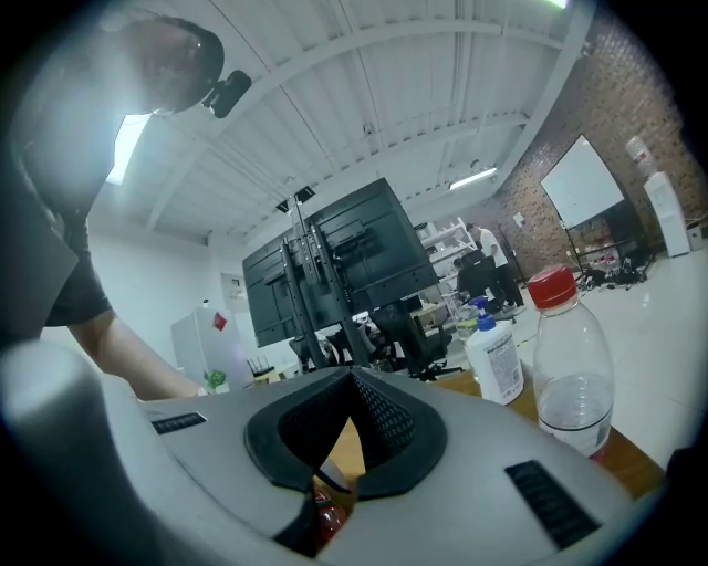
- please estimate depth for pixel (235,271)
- Approx. 271.4 cm.
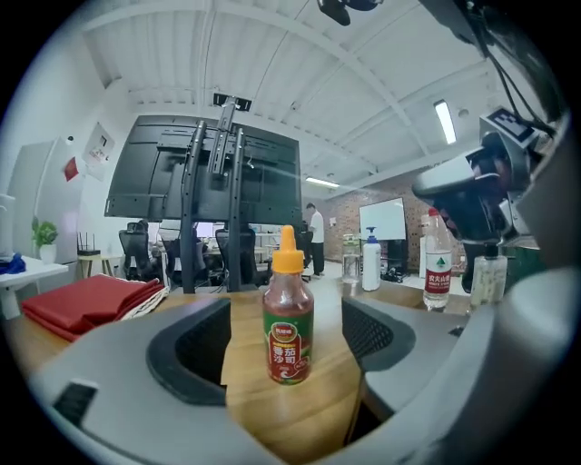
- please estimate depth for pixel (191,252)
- Approx. 60.3 cm.
